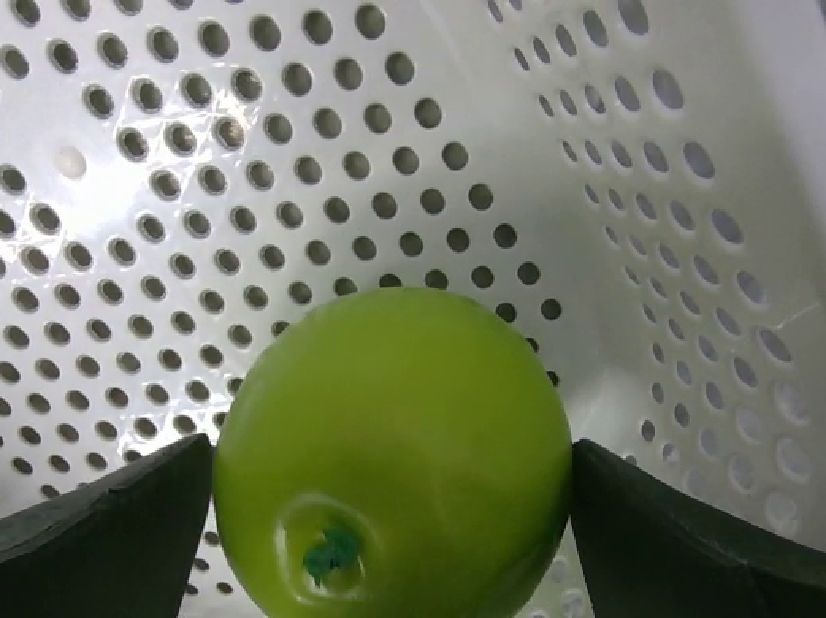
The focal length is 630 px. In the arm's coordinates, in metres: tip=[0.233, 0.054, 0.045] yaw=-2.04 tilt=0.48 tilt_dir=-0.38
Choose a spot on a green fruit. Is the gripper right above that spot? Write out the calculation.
Green fruit: at (392, 460)
Going straight down, the gripper lands at: (384, 454)
Error right in the picture: about 0.004 m
Error up in the picture: about 0.018 m
Picture right, in the arm's axes = (cos(yaw), sin(yaw)) = (cos(-2.04), sin(-2.04)) = (-0.452, -0.892)
Picture up, in the arm's axes = (-sin(yaw), cos(yaw)) = (0.892, -0.452)
Move = error right * picture right + error up * picture up = 0.004 * (-0.452, -0.892) + 0.018 * (0.892, -0.452) = (0.014, -0.012) m
New position = tip + move = (0.233, 0.054) + (0.014, -0.012) = (0.247, 0.042) m
Distance to move = sqrt(0.014^2 + (-0.012)^2) = 0.018 m
Lined up (within 0.02 m)? 0.018 < 0.02, so yes
